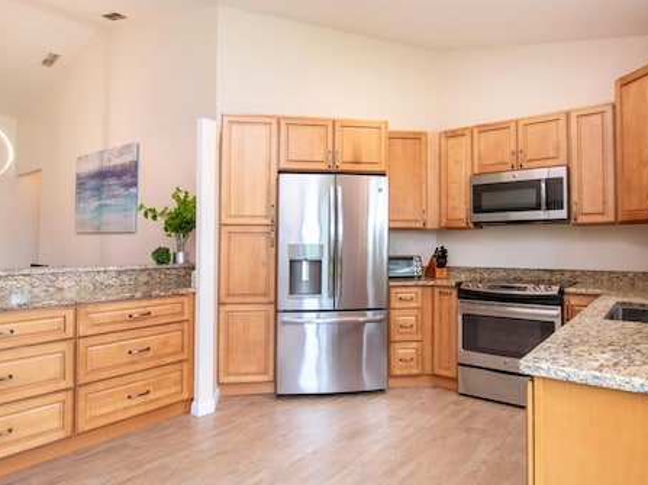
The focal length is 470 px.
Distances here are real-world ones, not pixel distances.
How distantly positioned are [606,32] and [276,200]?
2.92 meters

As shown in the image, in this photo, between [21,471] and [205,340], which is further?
[205,340]

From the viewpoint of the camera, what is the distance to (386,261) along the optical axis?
364 cm

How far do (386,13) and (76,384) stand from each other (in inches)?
136

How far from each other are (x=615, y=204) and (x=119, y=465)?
3582 mm

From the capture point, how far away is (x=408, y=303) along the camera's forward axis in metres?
3.84

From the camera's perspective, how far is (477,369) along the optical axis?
3.58 metres

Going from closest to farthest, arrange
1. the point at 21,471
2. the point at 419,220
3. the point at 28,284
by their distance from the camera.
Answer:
the point at 21,471
the point at 28,284
the point at 419,220

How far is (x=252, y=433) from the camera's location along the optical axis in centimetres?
289

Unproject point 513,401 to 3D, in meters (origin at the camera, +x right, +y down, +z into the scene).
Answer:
(1.36, 1.14, 3.39)

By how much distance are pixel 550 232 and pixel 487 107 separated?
1.25 metres

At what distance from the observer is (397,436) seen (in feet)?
9.36

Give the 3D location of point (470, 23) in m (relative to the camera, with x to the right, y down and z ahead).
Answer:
(1.20, -1.80, 3.84)

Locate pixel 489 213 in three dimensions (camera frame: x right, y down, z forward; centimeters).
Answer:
(135, -24, 386)

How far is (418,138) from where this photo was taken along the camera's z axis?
412cm

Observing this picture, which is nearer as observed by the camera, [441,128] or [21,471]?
[21,471]

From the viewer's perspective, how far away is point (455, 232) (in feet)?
14.5

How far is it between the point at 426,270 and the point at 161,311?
2.40 m

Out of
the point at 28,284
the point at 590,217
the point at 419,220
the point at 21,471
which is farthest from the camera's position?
the point at 419,220

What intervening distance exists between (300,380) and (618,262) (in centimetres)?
262

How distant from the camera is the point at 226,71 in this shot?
3871mm

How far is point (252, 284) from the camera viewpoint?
3.55 metres

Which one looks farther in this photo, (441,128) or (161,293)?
(441,128)
